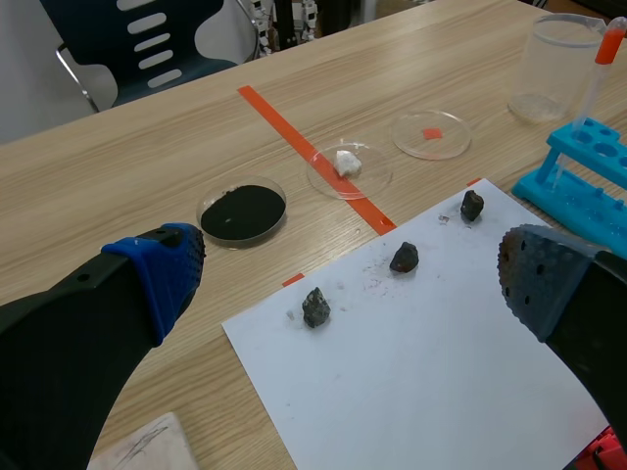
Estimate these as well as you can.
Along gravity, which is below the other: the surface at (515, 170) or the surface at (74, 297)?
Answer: The surface at (515, 170).
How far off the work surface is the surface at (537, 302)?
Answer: 192 mm.
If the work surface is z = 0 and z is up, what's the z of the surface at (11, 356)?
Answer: 226 mm.
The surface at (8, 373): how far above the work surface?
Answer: 224 mm.
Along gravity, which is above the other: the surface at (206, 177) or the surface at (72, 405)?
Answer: The surface at (72, 405).
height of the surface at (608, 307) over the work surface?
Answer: 209 mm.
